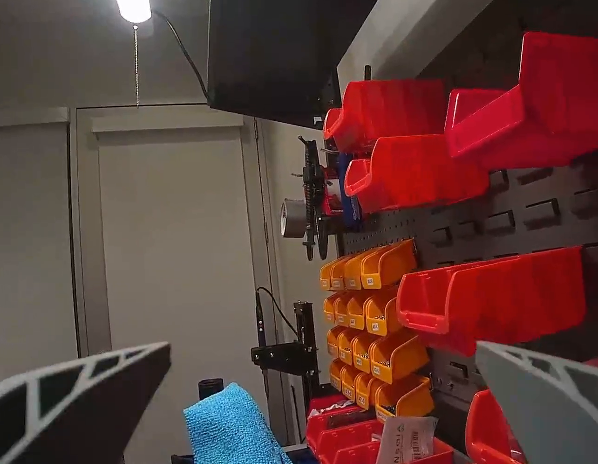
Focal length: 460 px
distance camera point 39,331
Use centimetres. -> 244 cm.
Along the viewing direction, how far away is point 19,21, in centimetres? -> 259 cm.
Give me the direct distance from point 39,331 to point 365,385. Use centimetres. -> 224 cm.
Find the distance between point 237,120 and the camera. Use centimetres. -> 275 cm.
